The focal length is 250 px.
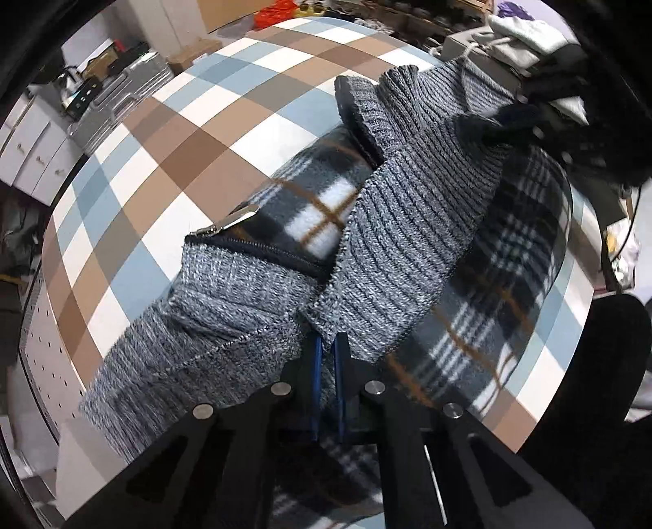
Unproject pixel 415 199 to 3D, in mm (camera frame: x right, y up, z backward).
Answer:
(54, 47, -141)

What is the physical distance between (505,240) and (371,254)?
0.11m

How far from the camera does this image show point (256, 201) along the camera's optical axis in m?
0.14

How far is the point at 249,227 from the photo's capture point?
13.3 centimetres

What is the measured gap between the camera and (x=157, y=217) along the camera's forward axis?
0.662ft

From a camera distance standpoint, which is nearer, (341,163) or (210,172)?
(341,163)

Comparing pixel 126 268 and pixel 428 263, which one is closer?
pixel 428 263

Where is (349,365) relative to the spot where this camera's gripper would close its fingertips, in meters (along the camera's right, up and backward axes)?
(0.009, 0.000, 0.038)

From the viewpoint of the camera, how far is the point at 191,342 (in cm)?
12.5

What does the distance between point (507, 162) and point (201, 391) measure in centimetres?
28.2

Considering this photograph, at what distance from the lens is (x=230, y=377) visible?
12.2 cm

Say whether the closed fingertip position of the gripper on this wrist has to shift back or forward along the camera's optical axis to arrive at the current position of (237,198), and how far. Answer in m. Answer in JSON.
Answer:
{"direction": "forward", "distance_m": 0.075}

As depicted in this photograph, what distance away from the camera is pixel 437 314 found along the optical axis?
0.14 meters

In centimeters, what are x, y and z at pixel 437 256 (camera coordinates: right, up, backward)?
(6.6, 1.2, -14.1)

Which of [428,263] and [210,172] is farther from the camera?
[210,172]

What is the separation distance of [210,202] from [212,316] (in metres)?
0.13

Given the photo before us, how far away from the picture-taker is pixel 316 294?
132mm

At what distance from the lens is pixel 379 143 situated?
14.7 centimetres

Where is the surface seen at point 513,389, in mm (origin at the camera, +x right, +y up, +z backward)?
(180, -110, -173)

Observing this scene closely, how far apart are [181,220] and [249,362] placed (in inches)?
6.20

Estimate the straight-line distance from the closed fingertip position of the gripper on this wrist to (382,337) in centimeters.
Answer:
3.0

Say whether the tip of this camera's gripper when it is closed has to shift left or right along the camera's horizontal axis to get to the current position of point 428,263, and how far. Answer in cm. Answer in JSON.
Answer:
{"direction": "right", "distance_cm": 6.0}

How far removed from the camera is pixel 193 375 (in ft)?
0.39

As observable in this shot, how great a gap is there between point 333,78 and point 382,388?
324 millimetres

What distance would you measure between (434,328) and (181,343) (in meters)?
0.15
